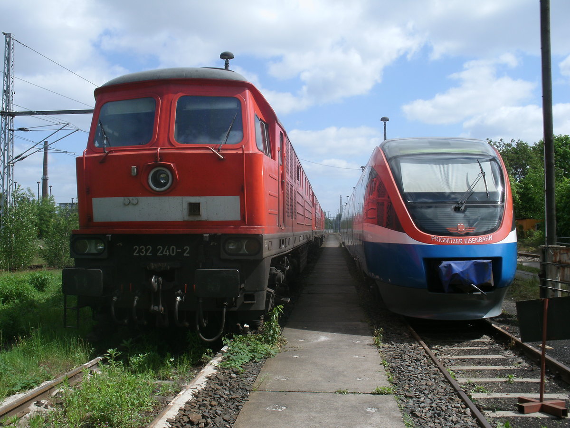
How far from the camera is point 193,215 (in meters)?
5.29

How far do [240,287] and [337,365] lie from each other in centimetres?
137

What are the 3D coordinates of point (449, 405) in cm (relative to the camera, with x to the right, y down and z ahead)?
(140, 163, 401)

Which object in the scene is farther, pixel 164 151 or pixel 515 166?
pixel 515 166

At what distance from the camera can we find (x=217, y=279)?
495 centimetres

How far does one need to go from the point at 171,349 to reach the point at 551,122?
742 centimetres

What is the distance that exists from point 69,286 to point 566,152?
39.2 meters

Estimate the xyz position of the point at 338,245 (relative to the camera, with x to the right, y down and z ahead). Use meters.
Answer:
(4.56, 2.66, 40.16)

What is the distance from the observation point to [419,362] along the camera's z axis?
527 cm

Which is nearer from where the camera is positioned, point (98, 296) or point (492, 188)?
point (98, 296)

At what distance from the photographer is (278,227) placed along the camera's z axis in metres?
6.53

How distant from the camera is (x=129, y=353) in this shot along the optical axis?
5.25 meters

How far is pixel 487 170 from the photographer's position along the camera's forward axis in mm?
6863

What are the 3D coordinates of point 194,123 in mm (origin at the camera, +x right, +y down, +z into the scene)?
(-1075, -1063, 5559)

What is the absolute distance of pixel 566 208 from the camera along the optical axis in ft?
80.3

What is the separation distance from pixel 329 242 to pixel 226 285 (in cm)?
4358

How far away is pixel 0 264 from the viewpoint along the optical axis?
647 inches

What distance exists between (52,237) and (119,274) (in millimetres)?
15224

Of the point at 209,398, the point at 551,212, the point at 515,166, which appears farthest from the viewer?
the point at 515,166

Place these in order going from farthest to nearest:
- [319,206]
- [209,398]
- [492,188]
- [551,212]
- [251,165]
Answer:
1. [319,206]
2. [551,212]
3. [492,188]
4. [251,165]
5. [209,398]

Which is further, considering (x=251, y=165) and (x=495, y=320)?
(x=495, y=320)

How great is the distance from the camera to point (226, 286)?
494 cm

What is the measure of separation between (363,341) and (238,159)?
2.98 m
